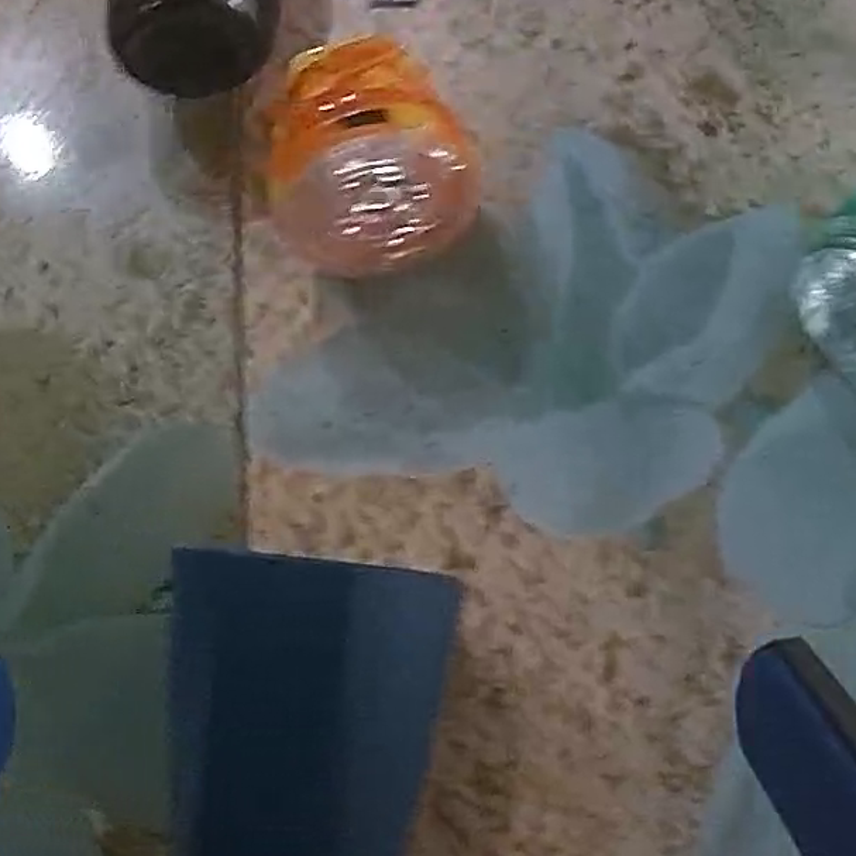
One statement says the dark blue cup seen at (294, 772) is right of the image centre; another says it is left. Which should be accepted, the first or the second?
The second
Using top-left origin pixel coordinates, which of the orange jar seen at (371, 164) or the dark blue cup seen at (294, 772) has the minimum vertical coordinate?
The orange jar
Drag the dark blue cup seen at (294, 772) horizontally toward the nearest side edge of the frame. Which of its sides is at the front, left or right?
Left
